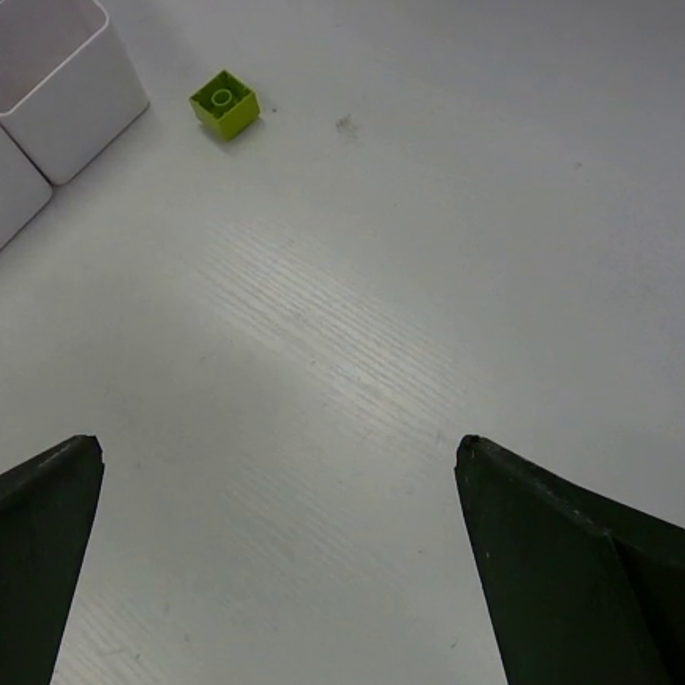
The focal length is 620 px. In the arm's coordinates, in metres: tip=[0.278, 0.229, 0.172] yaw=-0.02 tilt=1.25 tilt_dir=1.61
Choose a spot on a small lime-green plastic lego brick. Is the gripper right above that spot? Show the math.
Small lime-green plastic lego brick: at (225, 104)
Where the gripper would land: (341, 534)
Error right in the image ~ -0.060 m
Error up in the image ~ 0.263 m
Image right, in the arm's axes = (cos(yaw), sin(yaw)) = (cos(-0.02), sin(-0.02)) = (1.000, -0.020)
Image up, in the arm's axes = (-sin(yaw), cos(yaw)) = (0.020, 1.000)
Move = error right * image right + error up * image up = -0.060 * (1.000, -0.020) + 0.263 * (0.020, 1.000) = (-0.055, 0.264) m
Goal = tip + move = (0.278, 0.229) + (-0.055, 0.264) = (0.223, 0.493) m
Distance to move = sqrt((-0.055)**2 + 0.264**2) = 0.270 m
Lined up (within 0.02 m)? 0.270 >= 0.02, so no
